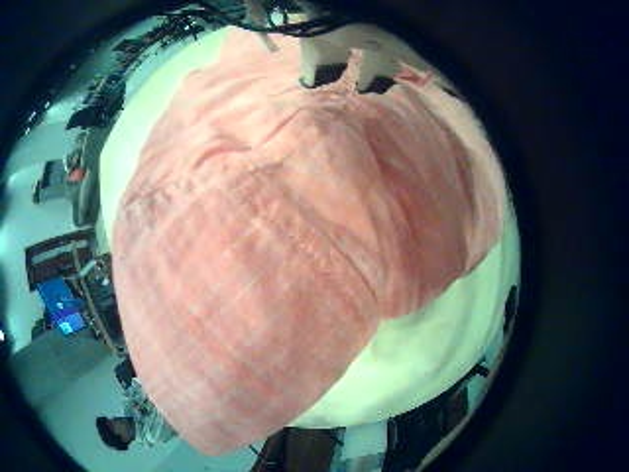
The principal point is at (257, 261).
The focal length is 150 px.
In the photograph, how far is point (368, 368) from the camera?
0.339ft
